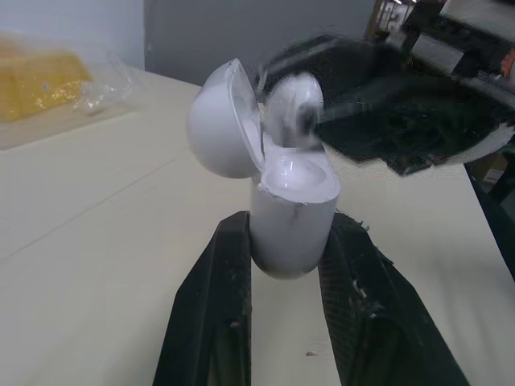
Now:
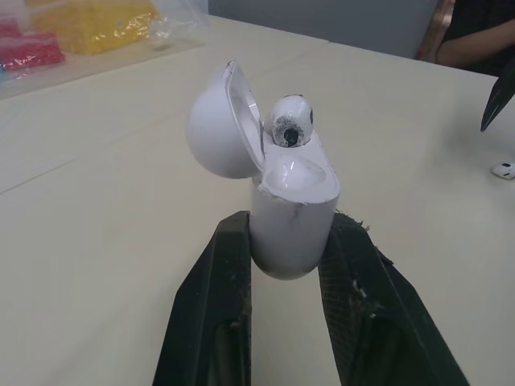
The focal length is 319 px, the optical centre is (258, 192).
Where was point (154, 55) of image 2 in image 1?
[85, 121]
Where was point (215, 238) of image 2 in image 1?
on the gripper
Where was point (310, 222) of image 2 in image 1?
on the gripper
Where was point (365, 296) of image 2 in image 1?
on the gripper
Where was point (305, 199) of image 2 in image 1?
moved
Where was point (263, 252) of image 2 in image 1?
on the gripper
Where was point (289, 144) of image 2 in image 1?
moved
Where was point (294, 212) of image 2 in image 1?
moved
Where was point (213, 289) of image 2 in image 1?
on the gripper
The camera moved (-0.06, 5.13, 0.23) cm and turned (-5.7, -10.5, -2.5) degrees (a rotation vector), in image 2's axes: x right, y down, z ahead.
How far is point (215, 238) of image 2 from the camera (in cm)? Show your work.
In image 1: it moves with the camera, so can't triangulate
Depth by eye ≈ 7.4 cm
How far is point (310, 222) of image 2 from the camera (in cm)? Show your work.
In image 1: it moves with the camera, so can't triangulate
Depth by eye ≈ 6.8 cm
